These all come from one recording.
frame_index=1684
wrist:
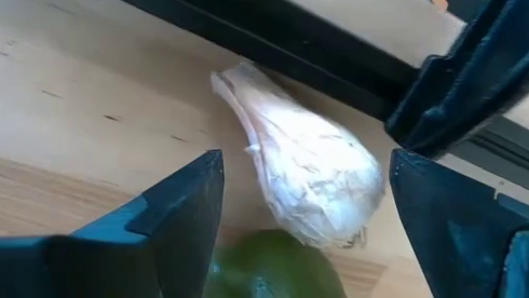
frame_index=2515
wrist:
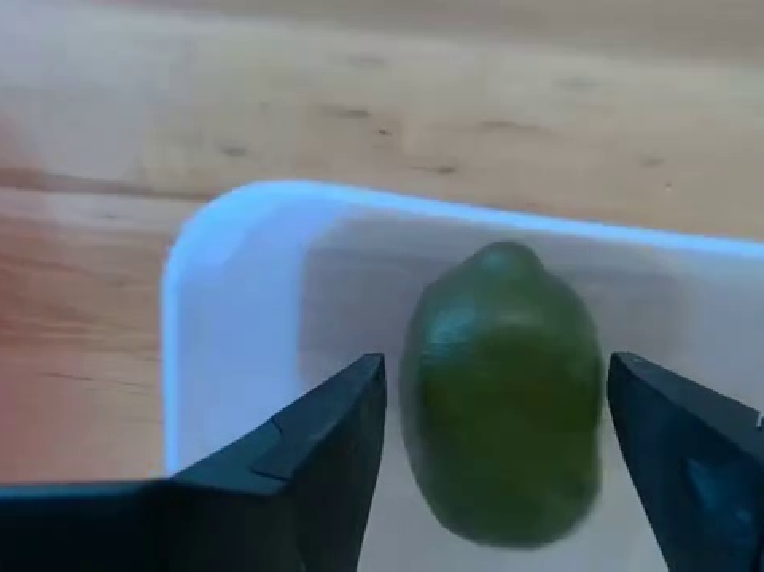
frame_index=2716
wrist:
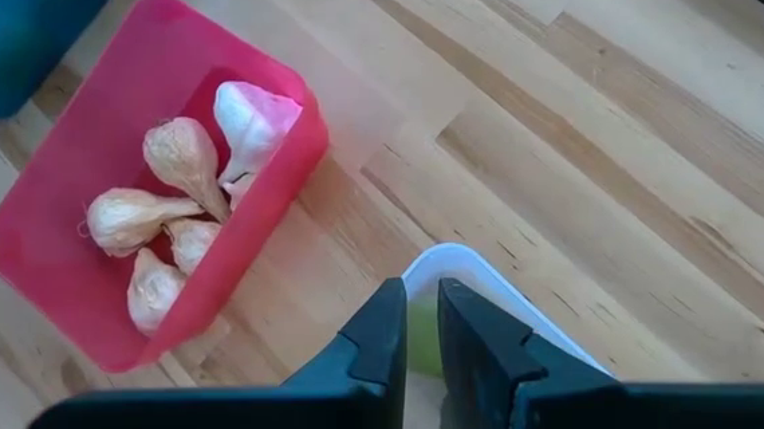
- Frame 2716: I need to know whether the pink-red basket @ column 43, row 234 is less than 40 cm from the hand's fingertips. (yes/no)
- Yes.
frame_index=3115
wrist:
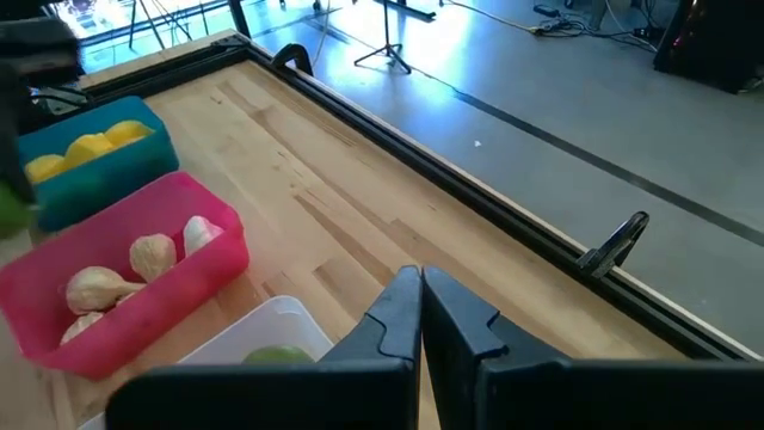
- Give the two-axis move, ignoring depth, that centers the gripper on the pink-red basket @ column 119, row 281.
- Left by 27 cm and down by 13 cm.
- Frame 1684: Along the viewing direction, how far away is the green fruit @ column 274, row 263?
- Approx. 12 cm.
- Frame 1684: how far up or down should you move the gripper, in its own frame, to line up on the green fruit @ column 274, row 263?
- Down by 4 cm.
